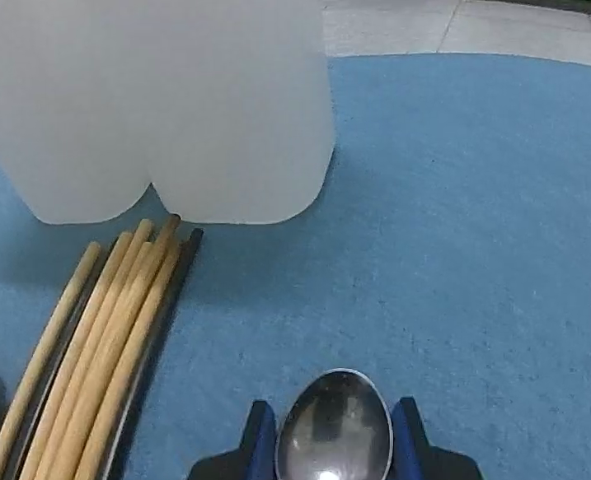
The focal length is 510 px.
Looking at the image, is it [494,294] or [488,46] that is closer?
[494,294]

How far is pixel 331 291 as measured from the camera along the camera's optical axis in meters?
0.154

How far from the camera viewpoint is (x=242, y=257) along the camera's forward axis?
0.172 m

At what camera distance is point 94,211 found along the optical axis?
0.200 metres

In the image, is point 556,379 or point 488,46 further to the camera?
point 488,46

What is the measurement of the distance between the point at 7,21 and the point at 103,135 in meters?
0.059

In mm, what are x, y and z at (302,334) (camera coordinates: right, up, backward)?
(2, -27, -145)

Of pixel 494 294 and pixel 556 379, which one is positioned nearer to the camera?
pixel 556 379

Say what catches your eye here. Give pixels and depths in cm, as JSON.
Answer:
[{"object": "blue mat", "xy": [580, 291], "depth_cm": 13.6}, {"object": "metal spoon", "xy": [331, 453], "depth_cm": 11.4}]

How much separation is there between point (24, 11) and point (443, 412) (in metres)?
0.170

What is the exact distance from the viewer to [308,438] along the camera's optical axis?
117 mm

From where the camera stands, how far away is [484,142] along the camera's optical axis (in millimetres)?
195

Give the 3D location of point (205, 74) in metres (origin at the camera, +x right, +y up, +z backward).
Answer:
(-0.026, 0.047, -0.137)

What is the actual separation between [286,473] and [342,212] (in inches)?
3.74

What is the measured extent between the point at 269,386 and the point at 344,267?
46 millimetres

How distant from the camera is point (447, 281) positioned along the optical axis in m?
0.148

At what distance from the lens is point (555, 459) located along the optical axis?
103mm

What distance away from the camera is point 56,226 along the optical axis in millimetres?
209
